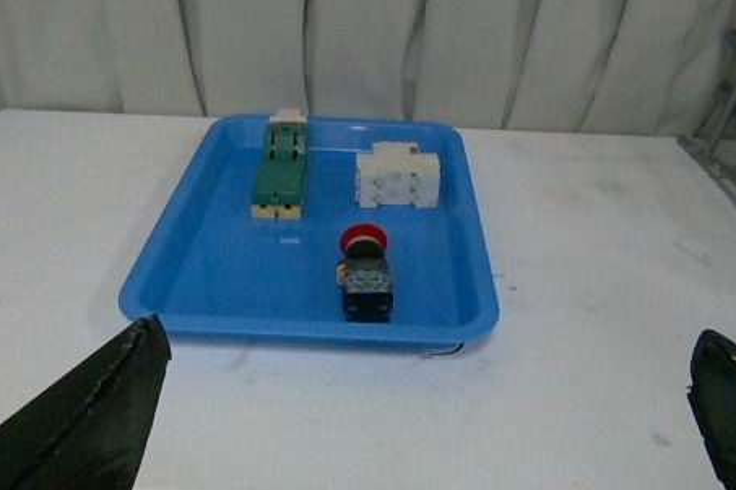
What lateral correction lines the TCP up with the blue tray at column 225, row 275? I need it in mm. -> 116 mm left.
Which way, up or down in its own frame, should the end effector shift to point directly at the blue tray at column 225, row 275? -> Down.
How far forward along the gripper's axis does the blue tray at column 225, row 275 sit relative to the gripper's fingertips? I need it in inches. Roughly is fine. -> 13 in.
